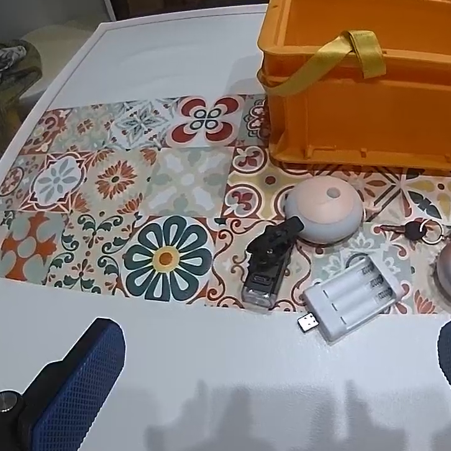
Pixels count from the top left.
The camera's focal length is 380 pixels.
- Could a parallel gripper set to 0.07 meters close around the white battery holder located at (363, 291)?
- yes
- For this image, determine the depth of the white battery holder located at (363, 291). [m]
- Its depth is about 0.314 meters.
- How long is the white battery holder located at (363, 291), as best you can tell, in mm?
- 87 millimeters.
